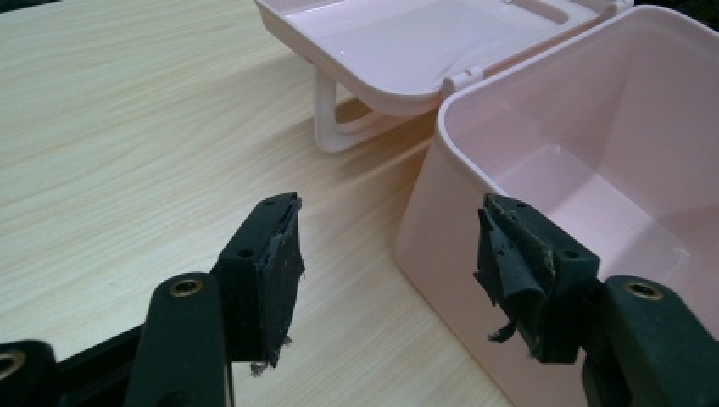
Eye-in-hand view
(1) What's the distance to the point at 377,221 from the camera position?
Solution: 0.271 metres.
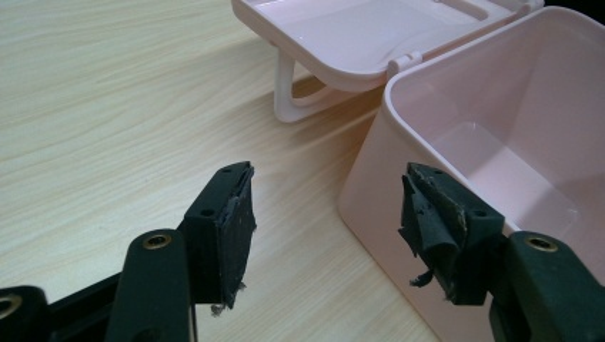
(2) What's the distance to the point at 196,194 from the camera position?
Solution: 0.248 metres.
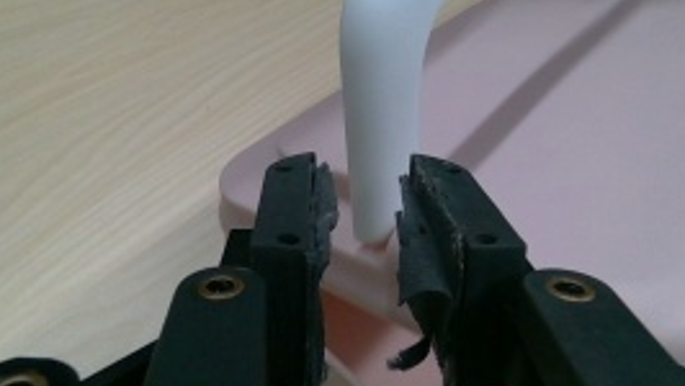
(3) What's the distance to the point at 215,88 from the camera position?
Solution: 0.428 metres.
